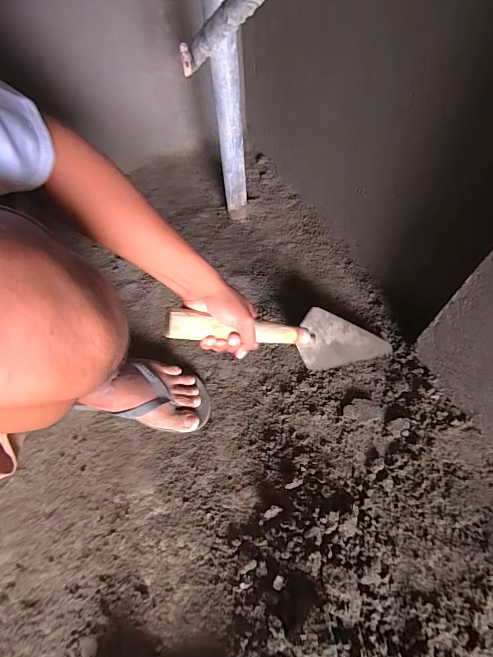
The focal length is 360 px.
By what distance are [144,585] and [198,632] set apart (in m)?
0.092

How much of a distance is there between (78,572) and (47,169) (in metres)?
0.504

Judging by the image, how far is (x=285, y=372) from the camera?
61.1 cm

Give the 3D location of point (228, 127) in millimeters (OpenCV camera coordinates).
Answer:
(-28, -332, 596)

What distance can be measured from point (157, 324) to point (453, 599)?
607 millimetres

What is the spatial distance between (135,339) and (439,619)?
2.007ft

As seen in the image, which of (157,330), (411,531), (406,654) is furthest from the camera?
(157,330)

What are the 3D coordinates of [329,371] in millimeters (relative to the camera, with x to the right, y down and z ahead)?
(144, 75, 602)

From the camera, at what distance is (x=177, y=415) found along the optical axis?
0.560 metres

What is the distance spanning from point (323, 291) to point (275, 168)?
35.2cm

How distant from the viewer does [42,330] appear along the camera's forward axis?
19.3cm

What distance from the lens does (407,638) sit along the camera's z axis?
1.391ft

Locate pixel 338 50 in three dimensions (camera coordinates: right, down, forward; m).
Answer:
(0.146, -0.438, 0.562)

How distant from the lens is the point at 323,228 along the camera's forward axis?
75.7 centimetres

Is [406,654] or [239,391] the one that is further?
[239,391]

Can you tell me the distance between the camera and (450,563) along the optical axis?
46.5cm

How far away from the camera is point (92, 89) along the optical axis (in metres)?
0.706

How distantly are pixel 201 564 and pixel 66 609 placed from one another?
18.3 centimetres

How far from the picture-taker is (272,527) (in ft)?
1.589

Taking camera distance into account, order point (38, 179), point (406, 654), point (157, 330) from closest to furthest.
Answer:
point (38, 179) → point (406, 654) → point (157, 330)

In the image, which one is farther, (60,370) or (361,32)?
(361,32)

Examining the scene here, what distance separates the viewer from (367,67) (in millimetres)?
557

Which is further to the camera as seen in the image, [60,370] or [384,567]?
[384,567]
